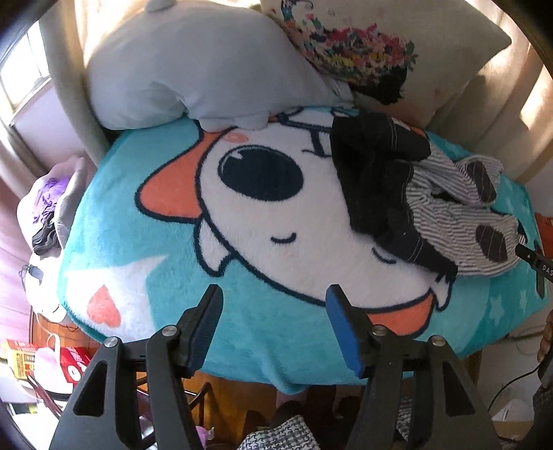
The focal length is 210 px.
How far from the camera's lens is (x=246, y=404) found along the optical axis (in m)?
0.698

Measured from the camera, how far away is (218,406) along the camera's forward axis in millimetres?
679

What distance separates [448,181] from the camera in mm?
222

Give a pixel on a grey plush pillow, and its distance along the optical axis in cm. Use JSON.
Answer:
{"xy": [194, 66], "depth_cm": 19.2}

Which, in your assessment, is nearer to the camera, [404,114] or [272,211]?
[272,211]

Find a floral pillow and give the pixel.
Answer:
(380, 55)

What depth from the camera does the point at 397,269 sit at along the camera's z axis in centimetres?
20.2

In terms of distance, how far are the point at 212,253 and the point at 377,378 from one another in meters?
0.183

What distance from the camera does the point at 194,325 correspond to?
7.7cm

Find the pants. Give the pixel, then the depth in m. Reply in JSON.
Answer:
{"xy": [446, 215], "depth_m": 0.232}

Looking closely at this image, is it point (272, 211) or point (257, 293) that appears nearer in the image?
point (257, 293)

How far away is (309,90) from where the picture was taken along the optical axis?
268mm

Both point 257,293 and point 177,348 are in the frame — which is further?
point 257,293

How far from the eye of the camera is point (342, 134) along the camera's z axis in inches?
9.17

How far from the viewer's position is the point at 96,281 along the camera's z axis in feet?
0.600

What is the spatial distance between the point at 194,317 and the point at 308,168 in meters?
0.222

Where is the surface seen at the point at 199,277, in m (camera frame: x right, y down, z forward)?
(-0.073, 0.044, 0.195)

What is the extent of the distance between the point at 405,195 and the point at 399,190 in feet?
0.047

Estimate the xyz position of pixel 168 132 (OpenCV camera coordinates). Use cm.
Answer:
(-16.8, -15.9, 28.0)

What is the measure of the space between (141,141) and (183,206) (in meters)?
0.167
